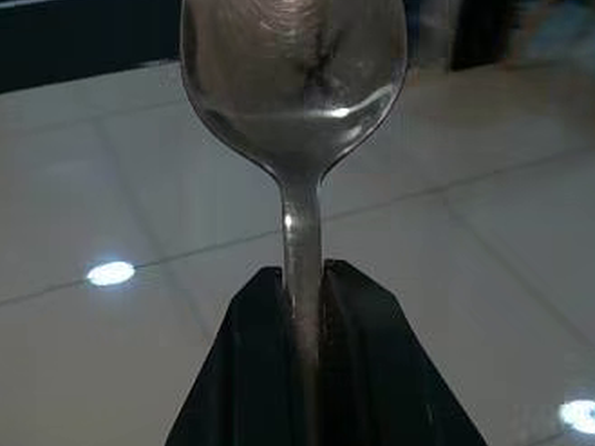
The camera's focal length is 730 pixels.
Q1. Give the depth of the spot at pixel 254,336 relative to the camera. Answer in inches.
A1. Looks like 3.4 inches.

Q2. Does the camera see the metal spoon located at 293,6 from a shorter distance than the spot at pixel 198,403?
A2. No

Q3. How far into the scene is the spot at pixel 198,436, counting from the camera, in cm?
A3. I'd estimate 7.6 centimeters.

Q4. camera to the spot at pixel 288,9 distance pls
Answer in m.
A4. 0.114 meters, roughly.

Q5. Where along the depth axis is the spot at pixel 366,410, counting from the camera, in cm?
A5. It's 7.6 centimeters away.

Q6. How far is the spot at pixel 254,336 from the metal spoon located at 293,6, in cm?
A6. ~5.5 centimeters

